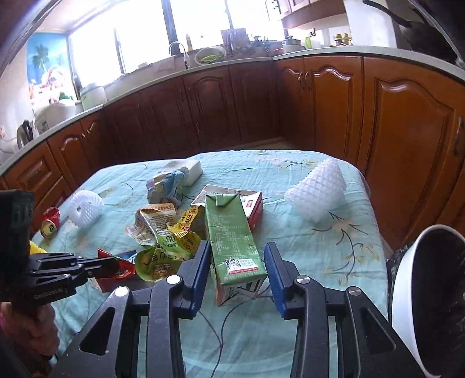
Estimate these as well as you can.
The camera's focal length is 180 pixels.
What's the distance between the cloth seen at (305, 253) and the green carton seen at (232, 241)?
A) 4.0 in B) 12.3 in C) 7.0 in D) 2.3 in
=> A) 4.0 in
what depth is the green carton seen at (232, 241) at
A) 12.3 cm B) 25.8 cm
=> A) 12.3 cm
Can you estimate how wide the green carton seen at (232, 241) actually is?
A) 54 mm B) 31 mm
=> B) 31 mm
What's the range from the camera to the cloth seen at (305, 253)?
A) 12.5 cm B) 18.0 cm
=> B) 18.0 cm
